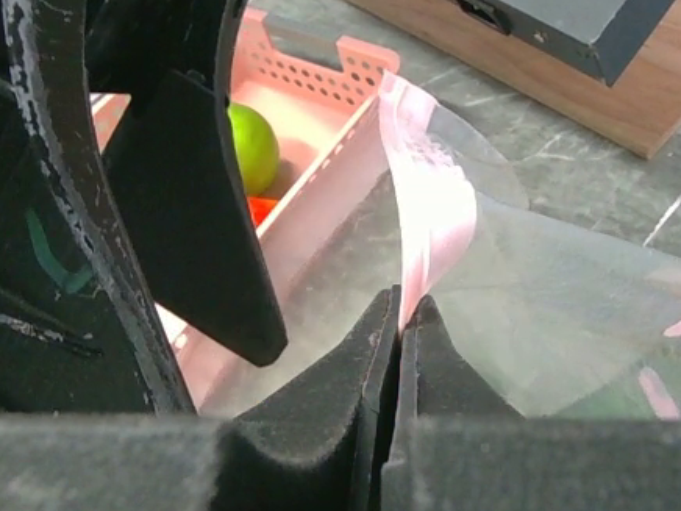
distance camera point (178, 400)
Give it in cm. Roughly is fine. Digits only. 14
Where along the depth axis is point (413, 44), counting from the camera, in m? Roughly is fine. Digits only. 0.62
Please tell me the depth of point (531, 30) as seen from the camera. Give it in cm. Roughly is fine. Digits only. 29
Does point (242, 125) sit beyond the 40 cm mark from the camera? Yep
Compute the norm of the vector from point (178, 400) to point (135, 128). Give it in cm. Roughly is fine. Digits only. 10
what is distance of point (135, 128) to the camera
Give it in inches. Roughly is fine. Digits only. 8
